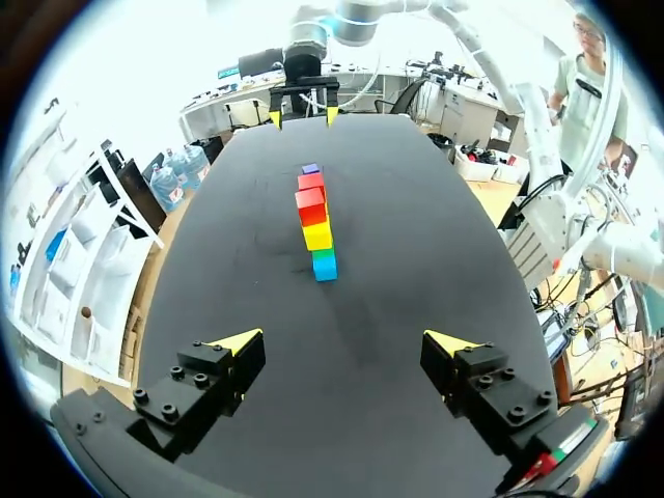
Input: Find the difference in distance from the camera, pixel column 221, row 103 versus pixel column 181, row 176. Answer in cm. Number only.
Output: 47.3
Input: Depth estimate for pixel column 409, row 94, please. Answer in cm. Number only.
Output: 110.6
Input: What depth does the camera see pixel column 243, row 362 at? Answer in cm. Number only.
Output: 7.6
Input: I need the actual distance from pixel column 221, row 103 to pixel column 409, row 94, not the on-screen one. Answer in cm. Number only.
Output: 250.8
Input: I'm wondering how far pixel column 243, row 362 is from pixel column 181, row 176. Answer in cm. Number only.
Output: 233.4
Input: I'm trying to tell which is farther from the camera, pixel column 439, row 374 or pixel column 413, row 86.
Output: pixel column 413, row 86
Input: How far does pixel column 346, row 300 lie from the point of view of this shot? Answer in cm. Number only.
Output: 29.4
